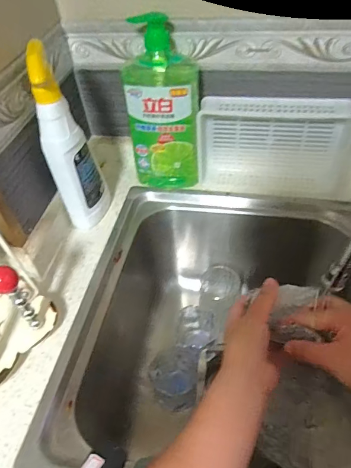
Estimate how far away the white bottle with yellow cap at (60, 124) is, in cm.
51.2
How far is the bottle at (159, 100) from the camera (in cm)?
56.2
